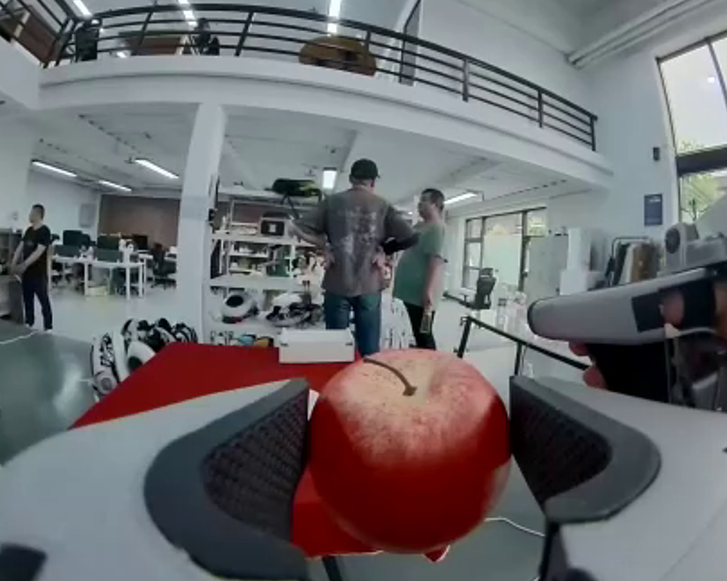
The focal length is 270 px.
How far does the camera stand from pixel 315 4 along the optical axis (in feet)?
10.527

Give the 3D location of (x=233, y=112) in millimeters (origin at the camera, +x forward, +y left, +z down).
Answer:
(2239, 1342, -1666)

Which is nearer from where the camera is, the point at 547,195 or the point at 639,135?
the point at 639,135

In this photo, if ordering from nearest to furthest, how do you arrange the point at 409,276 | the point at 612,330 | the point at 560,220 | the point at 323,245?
the point at 612,330 → the point at 323,245 → the point at 409,276 → the point at 560,220

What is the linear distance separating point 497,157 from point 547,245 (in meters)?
2.230

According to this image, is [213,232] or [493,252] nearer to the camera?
[213,232]

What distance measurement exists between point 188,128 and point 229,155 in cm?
105.5

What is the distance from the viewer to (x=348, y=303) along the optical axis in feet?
5.568

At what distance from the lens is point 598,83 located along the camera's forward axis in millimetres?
2776

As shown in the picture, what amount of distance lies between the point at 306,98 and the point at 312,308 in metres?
2.050

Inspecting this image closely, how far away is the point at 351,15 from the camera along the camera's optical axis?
3.453m

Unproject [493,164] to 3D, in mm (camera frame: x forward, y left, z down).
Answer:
(3315, -1847, -1797)

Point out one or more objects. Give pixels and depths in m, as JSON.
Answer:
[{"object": "apple", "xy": [407, 448], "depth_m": 0.072}]

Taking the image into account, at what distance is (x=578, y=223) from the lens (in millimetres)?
3704

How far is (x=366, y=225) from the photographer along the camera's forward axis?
157.3 centimetres

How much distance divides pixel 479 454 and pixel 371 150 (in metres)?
4.096

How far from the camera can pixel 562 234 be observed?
3.677m

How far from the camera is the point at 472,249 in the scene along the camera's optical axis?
6767 mm
